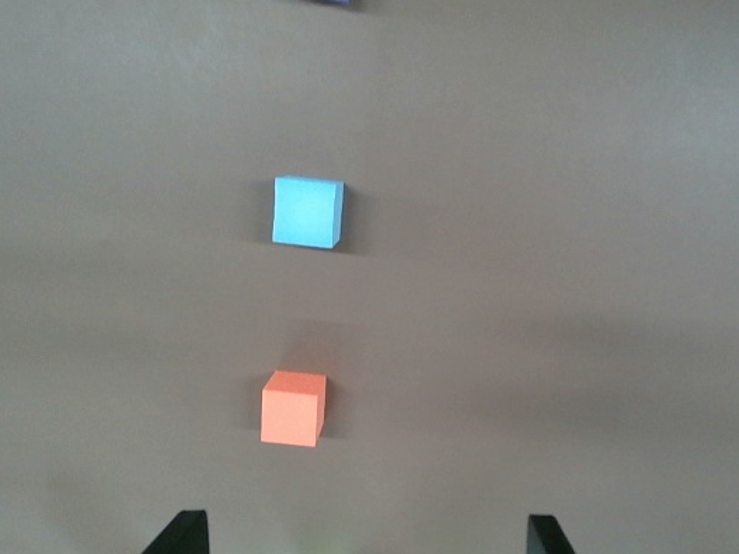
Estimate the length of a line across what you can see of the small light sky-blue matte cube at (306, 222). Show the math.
Real size ≈ 6.4 cm
Opposite edges: (305, 246), (310, 179)
Apparent size = √((310 − 305)² + (246 − 179)²) = 67 px
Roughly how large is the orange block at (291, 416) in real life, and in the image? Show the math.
Real size ≈ 8.0 cm
Opposite edges: (289, 443), (296, 373)
Apparent size = √((296 − 289)² + (443 − 373)²) = 70 px
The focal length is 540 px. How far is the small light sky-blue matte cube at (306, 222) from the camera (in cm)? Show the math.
Depth = focal length × real size / apparent size = 540 × 6.4 / 67 = 51.6 cm
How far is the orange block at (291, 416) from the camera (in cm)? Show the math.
Depth = focal length × real size / apparent size = 540 × 8.0 / 70 = 61.7 cm
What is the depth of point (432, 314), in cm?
61.8
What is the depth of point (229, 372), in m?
0.639
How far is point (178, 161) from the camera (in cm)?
56.9
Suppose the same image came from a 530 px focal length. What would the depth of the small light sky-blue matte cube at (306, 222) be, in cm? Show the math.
Depth = focal length × real size / apparent size = 530 × 6.4 / 67 = 50.6 cm
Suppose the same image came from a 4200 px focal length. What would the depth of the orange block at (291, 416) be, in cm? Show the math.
Depth = focal length × real size / apparent size = 4200 × 8.0 / 70 = 480.0 cm
